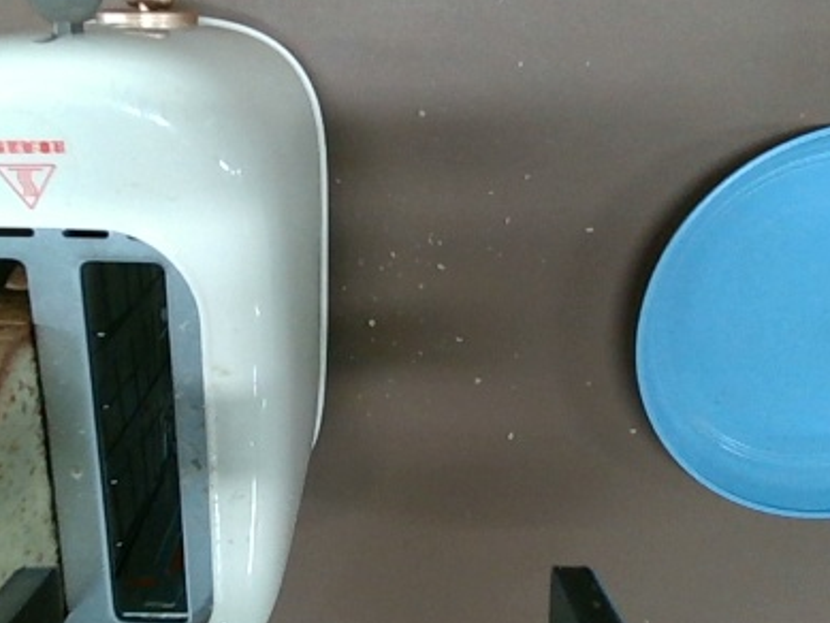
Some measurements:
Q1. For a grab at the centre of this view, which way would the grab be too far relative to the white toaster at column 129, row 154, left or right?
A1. right

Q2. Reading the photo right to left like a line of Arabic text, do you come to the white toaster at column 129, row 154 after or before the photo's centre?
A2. after

